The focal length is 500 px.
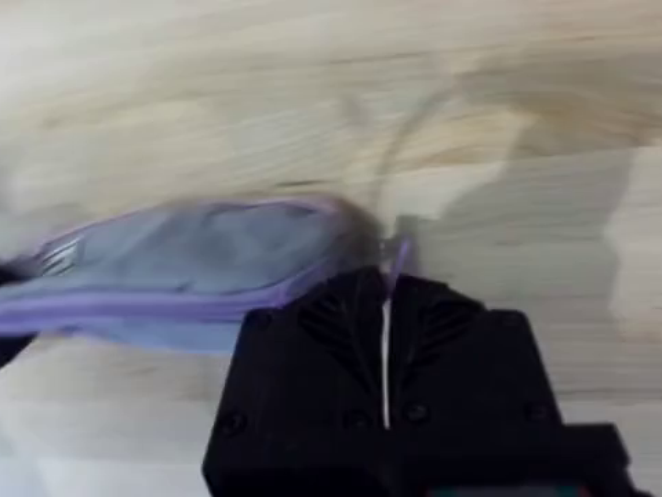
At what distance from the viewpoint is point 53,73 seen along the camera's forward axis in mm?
344

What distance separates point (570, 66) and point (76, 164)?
309 mm

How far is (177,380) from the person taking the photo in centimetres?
35.1

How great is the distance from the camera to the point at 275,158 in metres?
0.305

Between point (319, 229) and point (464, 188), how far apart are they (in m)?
0.085

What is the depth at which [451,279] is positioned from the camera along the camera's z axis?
283 millimetres

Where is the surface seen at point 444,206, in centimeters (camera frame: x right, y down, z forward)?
(6.4, -2.4, 27.8)

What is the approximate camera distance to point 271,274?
0.783ft

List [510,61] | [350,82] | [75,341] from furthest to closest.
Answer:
[75,341] → [350,82] → [510,61]

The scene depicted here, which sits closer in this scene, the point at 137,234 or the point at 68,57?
the point at 137,234

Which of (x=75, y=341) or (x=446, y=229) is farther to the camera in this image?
(x=75, y=341)

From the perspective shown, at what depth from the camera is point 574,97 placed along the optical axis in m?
0.248

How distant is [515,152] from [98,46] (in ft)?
0.867

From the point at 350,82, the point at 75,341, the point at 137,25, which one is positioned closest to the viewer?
the point at 350,82

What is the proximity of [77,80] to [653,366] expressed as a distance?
1.261 feet

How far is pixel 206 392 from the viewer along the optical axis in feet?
1.136

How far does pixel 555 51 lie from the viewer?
248 millimetres

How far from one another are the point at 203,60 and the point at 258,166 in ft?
0.235

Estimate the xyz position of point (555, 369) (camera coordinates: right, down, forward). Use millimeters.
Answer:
(125, 68, 272)

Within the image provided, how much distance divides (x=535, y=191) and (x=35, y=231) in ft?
1.083

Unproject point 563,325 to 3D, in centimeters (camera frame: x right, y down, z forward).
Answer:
(12.8, 4.2, 26.7)

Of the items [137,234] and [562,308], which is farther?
[137,234]

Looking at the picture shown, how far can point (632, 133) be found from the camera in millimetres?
242
